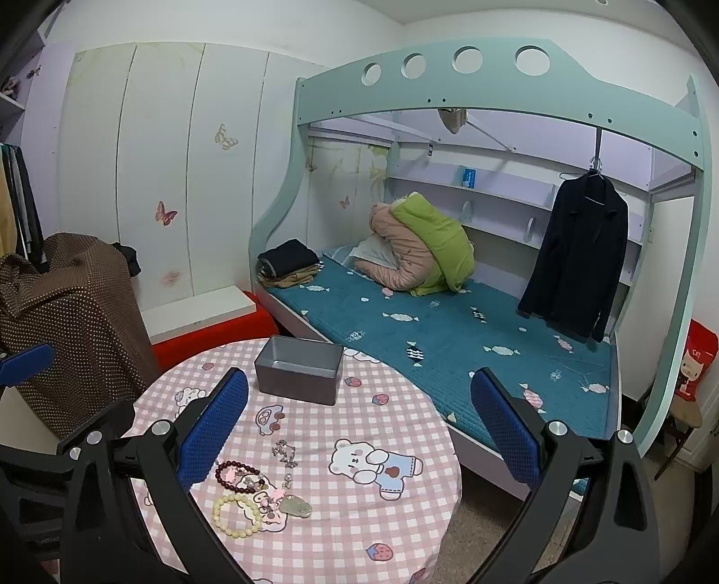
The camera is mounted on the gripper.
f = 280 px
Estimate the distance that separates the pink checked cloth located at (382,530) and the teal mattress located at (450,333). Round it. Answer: 1.03 metres
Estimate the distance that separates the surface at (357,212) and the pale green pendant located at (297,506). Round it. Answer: 1.97 metres
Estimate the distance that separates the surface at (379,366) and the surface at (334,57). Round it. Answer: 1.91 metres
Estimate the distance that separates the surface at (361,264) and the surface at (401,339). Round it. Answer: 0.69 metres
